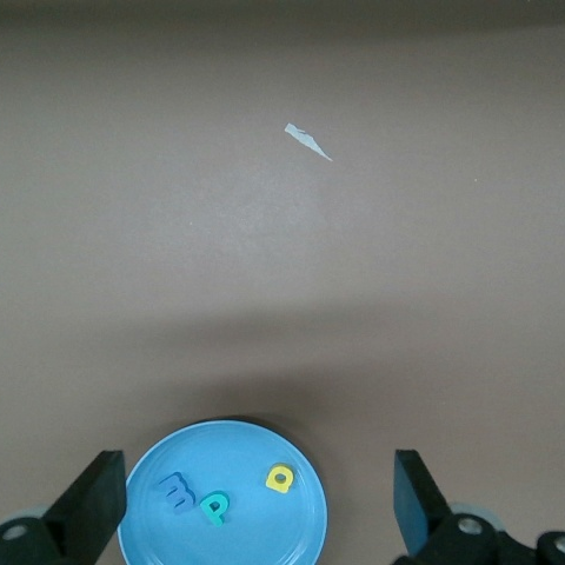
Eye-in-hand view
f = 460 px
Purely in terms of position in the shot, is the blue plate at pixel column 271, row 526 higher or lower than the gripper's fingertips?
lower
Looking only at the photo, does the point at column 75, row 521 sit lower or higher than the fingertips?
lower
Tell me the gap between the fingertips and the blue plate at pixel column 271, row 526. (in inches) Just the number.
13.3
